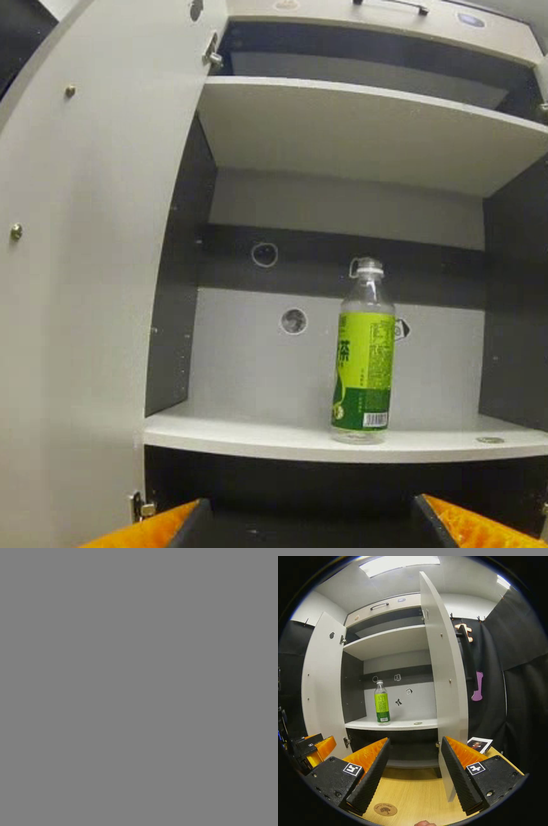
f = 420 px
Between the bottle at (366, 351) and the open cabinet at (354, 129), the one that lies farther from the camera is the open cabinet.
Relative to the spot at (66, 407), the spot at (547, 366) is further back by 7.9 inches.
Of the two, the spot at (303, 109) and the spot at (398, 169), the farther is the spot at (398, 169).
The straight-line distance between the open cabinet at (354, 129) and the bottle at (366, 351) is 14.2 inches.
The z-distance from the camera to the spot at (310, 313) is 25.0 inches.
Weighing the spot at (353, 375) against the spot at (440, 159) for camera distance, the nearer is the spot at (353, 375).
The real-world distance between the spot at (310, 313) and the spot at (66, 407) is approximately 18.1 inches.
